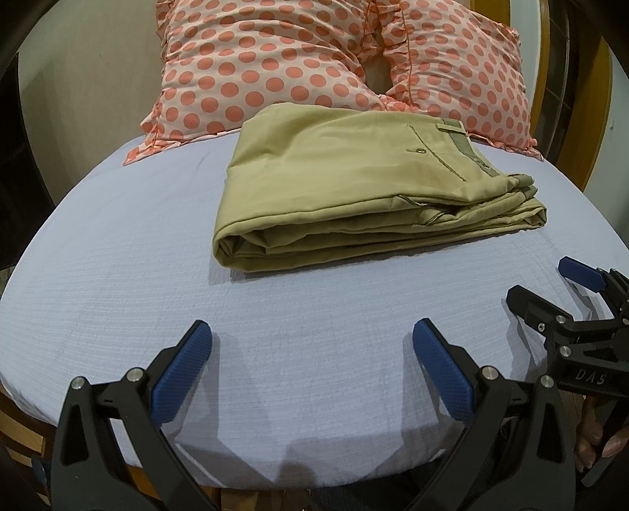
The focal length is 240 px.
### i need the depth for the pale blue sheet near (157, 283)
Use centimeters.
13.1

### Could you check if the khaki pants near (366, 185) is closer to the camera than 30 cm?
Yep

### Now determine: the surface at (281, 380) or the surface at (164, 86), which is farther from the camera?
surface at (164, 86)

